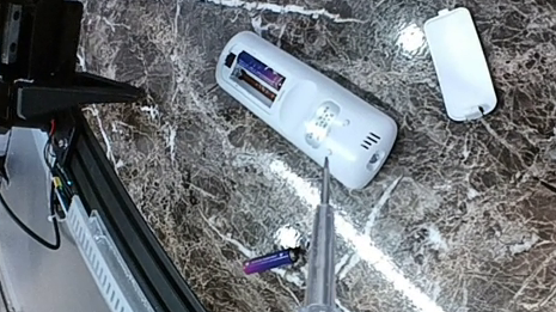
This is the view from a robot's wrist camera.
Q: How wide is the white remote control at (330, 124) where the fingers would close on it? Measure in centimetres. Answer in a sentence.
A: Measured across, the white remote control at (330, 124) comes to 4.3 cm.
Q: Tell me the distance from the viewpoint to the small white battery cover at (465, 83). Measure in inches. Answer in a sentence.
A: The distance between the lens and the small white battery cover at (465, 83) is 7.8 in.
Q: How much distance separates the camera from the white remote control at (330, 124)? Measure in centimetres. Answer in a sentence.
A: The white remote control at (330, 124) is at a depth of 22.5 cm.
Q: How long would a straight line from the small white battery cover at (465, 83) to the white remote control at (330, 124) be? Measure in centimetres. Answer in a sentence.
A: The small white battery cover at (465, 83) and the white remote control at (330, 124) are 7.7 cm apart.
